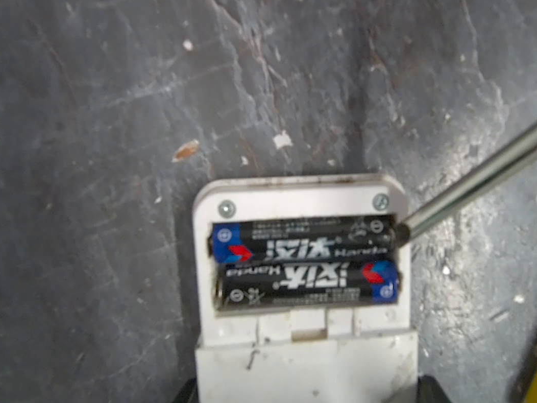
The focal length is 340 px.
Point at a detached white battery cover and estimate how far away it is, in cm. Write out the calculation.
Position in the image: (309, 373)
Edge pixels: (196, 352), (417, 347)
Size in pixels = √((417 - 196)² + (352 - 347)²) = 221 px
Actual size ≈ 5.4 cm
Depth = focal length · actual size / size in pixels = 340 · 5.4 / 221 = 8.3 cm
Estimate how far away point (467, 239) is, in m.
0.100
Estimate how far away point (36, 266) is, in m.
0.090
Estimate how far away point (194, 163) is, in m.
0.090
